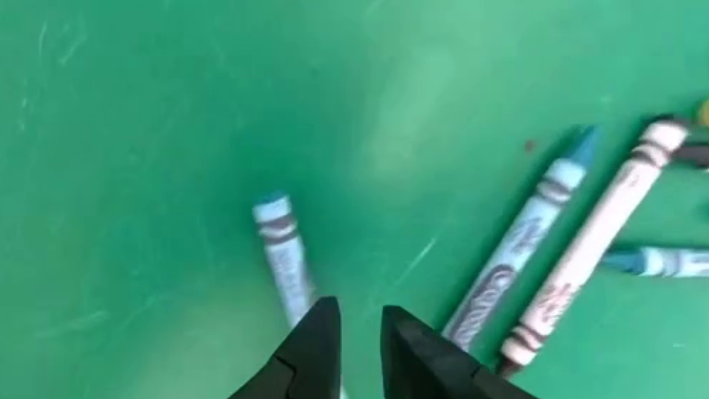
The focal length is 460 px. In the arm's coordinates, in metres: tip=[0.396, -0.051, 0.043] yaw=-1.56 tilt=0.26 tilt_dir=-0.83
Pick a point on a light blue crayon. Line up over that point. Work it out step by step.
Light blue crayon: pixel (286, 258)
Where the gripper would land: (353, 303)
Offset right in the picture ≈ -0.018 m
Offset up in the picture ≈ 0.013 m
Picture right, in the arm's axes = (cos(yaw), sin(yaw)) = (cos(-1.56), sin(-1.56)) = (0.011, -1.000)
Picture up, in the arm's axes = (-sin(yaw), cos(yaw)) = (1.000, 0.011)
Move = offset right · picture right + offset up · picture up = -0.018 · (0.011, -1.000) + 0.013 · (1.000, 0.011) = (0.013, 0.018) m
New position = tip + move = (0.396, -0.051) + (0.013, 0.018) = (0.409, -0.033) m
Distance to move = √(0.013² + 0.018²) = 0.022 m
Lined up before moving (within 0.02 m)? 0.022 ≥ 0.02, so no
